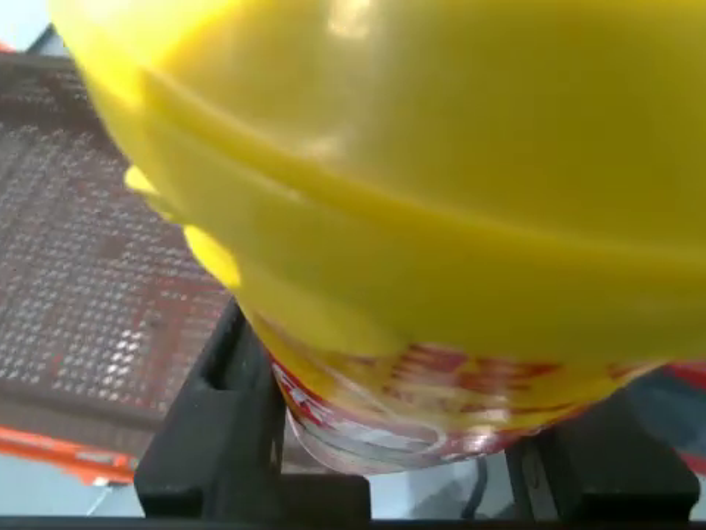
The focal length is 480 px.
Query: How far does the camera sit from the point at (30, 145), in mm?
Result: ~537 mm
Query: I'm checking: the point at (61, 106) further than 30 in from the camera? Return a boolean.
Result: false
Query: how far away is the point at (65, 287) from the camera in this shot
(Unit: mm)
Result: ~460 mm
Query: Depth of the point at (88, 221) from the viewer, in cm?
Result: ~49.6 cm
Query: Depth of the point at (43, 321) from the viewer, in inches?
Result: ~17.4 in
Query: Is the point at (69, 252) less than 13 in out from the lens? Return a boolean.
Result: false
